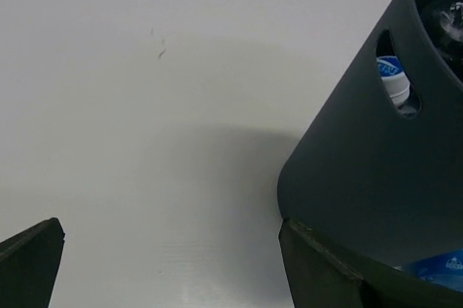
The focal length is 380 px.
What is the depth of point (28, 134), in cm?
39.6
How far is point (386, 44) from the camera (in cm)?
24.2
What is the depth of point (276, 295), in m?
0.361
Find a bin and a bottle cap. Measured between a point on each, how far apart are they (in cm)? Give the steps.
Bin: pixel (398, 151), depth ≈ 22.9 cm
Bottle cap: pixel (393, 83), depth ≈ 23.2 cm
Difference across the image ≈ 4.2 cm
Depth difference = 23.2 − 22.9 = 0.3 cm
Straight-line distance = √(difference across the image² + depth difference²) = √(4.2² + 0.3²) = 4.2 cm
